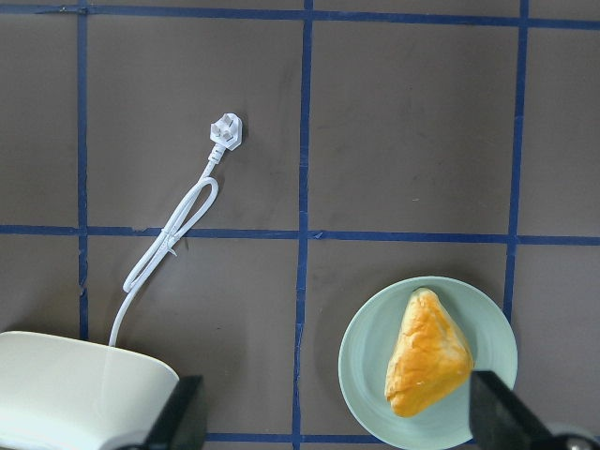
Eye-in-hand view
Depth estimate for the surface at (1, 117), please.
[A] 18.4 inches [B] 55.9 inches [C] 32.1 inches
A
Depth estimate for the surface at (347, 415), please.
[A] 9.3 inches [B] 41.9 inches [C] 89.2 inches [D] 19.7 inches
D
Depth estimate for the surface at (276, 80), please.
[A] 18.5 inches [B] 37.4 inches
A
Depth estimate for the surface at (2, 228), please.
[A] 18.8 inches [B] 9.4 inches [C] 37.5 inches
A
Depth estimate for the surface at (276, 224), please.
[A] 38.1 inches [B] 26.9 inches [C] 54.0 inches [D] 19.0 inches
D
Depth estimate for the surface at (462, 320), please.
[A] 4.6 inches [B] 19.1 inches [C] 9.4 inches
B
